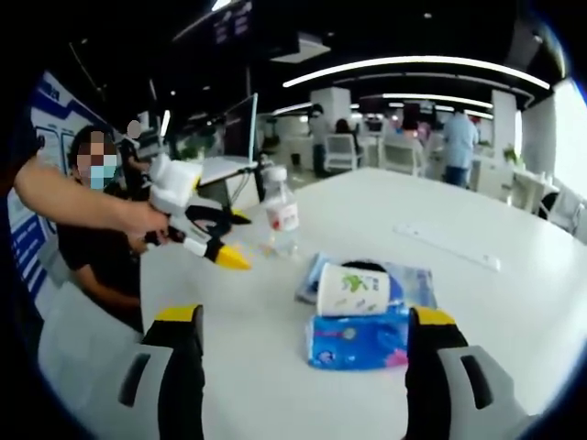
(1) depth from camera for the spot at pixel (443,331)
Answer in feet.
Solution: 0.2 ft
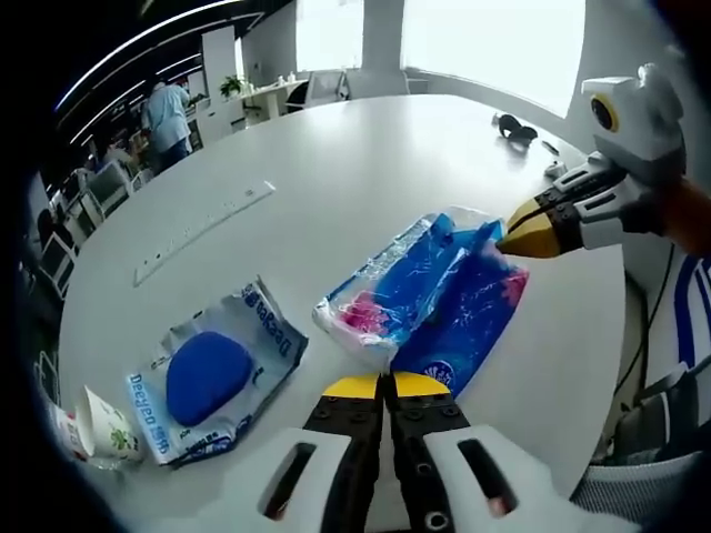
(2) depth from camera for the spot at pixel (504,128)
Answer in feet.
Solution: 2.1 ft
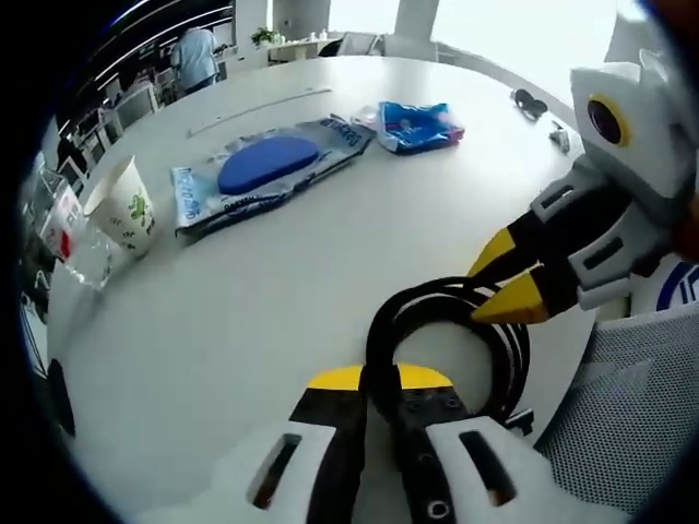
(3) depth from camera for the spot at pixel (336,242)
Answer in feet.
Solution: 0.5 ft
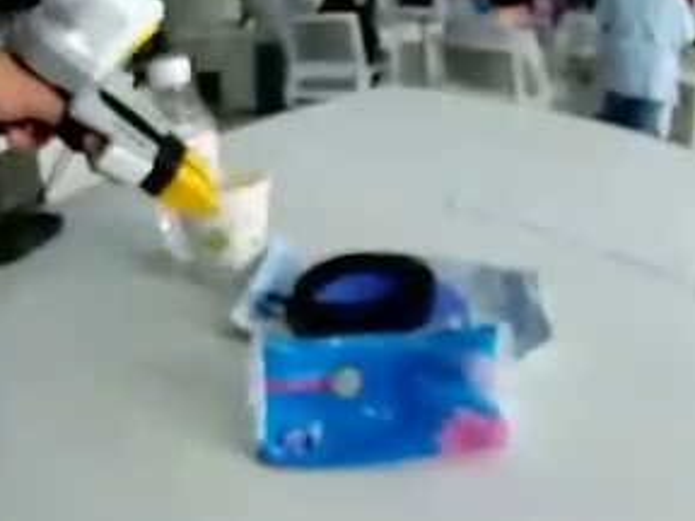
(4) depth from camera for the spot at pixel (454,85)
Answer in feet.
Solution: 8.1 ft
